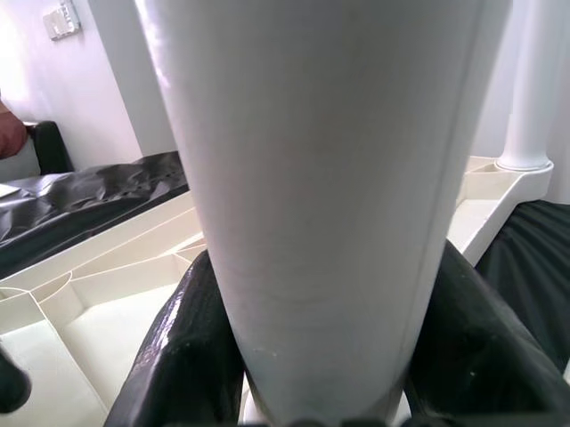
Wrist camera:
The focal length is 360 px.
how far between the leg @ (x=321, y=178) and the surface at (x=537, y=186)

roughly 44.0 centimeters

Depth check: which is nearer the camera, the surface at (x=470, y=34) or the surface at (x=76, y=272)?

the surface at (x=470, y=34)

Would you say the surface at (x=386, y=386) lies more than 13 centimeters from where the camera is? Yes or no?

no

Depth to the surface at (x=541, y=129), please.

roughly 38.1 centimeters

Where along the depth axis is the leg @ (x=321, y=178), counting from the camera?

roughly 5.2 centimeters

